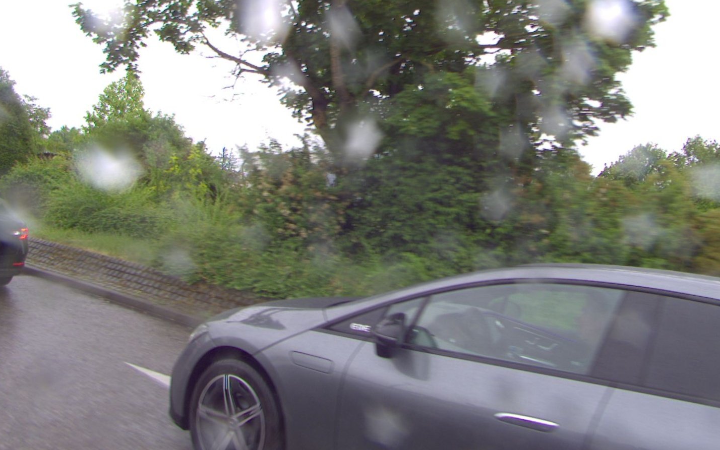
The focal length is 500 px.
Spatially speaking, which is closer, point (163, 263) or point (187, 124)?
point (163, 263)

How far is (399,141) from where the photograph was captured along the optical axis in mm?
7614

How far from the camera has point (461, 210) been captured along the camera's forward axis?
22.4ft

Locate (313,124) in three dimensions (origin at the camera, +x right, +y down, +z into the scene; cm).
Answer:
(-87, -182, 940)

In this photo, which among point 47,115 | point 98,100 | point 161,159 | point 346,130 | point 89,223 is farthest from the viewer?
point 47,115

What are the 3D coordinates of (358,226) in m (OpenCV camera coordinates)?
(-0.02, 0.02, 8.38)

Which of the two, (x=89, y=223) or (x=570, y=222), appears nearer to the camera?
(x=570, y=222)

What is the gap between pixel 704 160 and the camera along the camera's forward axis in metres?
56.2

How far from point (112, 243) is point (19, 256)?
10.8 feet

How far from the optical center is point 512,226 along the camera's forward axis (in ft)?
22.6

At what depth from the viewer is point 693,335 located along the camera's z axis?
1.97m

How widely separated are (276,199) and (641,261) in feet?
16.7

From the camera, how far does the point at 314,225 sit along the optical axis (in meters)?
7.72

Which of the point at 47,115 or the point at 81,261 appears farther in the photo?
the point at 47,115

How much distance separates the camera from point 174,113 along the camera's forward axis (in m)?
19.9

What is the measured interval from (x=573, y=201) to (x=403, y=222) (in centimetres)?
226

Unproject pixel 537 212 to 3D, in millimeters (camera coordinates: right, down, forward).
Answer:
(2474, -168, 6888)

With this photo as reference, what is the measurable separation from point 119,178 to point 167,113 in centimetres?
660

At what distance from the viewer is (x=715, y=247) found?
6652mm

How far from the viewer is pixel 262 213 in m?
7.74

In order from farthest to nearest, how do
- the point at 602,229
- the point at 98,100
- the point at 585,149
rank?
1. the point at 98,100
2. the point at 585,149
3. the point at 602,229

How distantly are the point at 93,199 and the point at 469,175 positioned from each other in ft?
32.5

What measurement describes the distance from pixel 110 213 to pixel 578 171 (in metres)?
10.5
